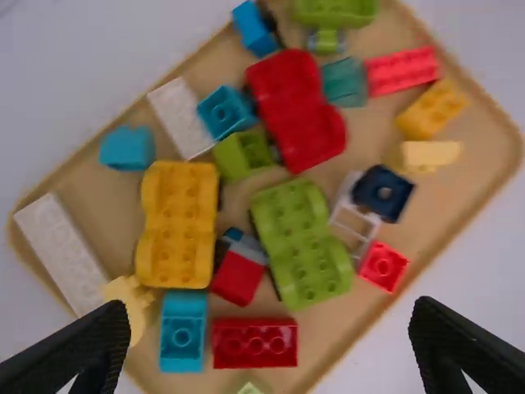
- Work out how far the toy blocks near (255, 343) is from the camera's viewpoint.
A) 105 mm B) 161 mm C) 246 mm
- C
